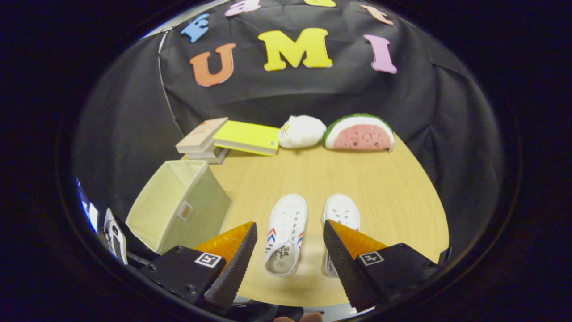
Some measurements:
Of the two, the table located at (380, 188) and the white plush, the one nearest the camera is the table.
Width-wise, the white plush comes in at 19.1 centimeters.
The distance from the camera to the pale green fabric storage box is 20.2 centimeters.
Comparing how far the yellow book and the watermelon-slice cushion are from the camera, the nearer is the watermelon-slice cushion.
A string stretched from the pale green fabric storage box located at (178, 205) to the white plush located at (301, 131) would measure 46.8 centimeters.
